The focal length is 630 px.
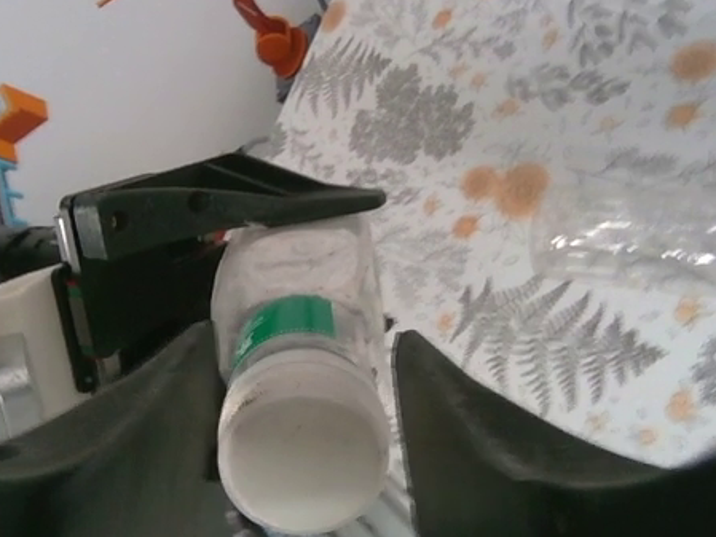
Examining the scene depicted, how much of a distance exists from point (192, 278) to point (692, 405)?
30.5cm

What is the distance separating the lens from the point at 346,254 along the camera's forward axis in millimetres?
216

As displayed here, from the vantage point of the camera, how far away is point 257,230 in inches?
9.46

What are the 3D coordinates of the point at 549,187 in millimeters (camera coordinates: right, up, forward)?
(144, 62, 487)

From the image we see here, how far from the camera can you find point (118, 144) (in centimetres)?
72.3

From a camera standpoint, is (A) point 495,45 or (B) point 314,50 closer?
(A) point 495,45

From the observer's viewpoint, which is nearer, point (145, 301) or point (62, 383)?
point (62, 383)

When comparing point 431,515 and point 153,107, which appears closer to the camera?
point 431,515

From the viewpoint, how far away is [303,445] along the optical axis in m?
0.140

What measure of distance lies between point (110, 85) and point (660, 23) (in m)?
0.550

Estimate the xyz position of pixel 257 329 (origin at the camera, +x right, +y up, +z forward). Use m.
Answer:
(-0.028, -0.017, 0.174)

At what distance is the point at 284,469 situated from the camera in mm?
141

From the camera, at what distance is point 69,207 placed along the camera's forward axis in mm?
207

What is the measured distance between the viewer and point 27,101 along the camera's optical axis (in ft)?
2.110

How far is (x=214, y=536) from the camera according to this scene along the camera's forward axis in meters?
0.661

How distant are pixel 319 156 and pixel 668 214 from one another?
37.5 cm

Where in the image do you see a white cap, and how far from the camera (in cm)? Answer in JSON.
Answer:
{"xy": [300, 459], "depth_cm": 14.0}

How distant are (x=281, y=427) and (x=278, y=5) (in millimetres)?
749
